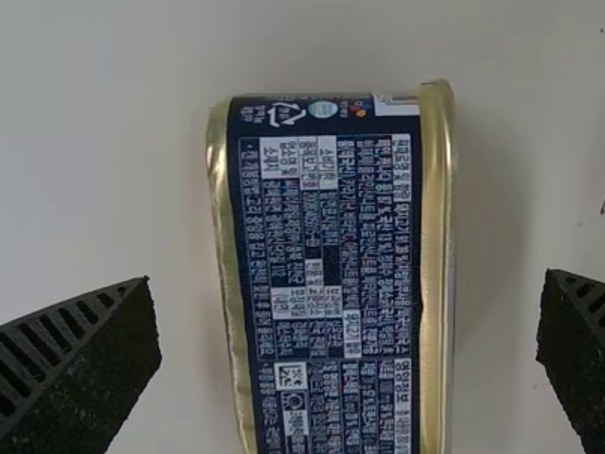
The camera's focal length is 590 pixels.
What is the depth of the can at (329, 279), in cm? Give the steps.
Real size: about 5.0 cm
Endpoints: (221, 279), (452, 279)
Size in the image = 452 - 221 = 231 px
Depth = focal length * real size / size in the image = 590 * 5.0 / 231 = 12.8 cm
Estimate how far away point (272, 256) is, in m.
0.125
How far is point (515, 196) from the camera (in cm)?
18.5
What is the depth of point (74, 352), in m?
0.095
